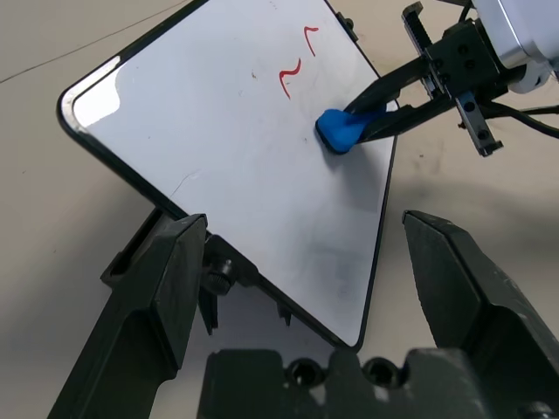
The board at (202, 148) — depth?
Approximately 17cm.
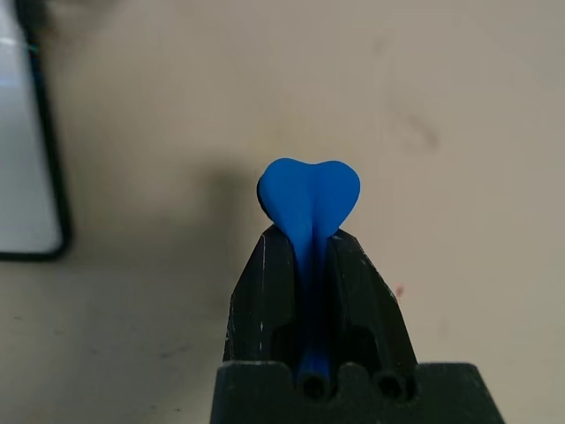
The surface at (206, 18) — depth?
Approximately 18cm.
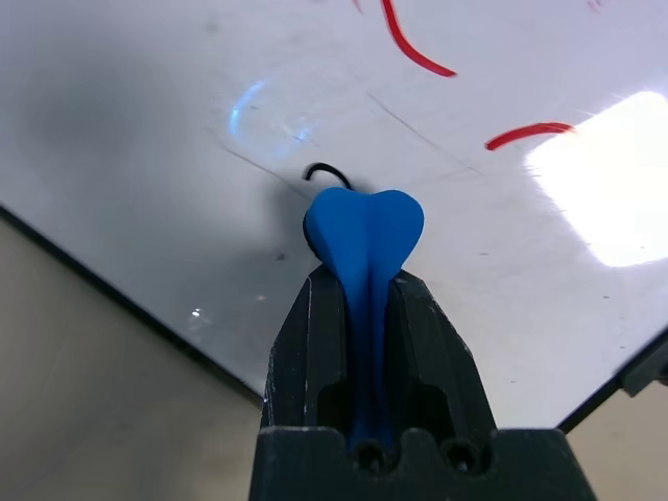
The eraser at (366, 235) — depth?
Approximately 11cm.
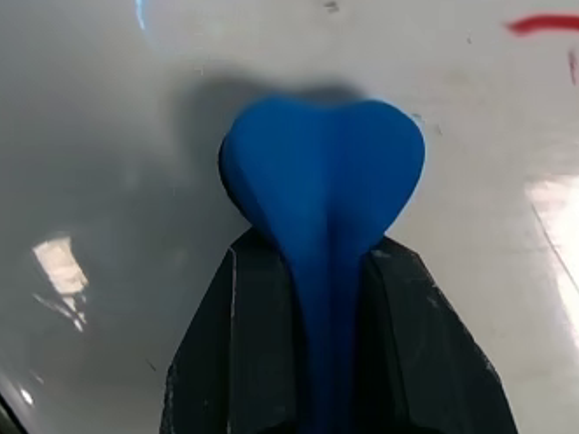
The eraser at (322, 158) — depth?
Approximately 11cm.
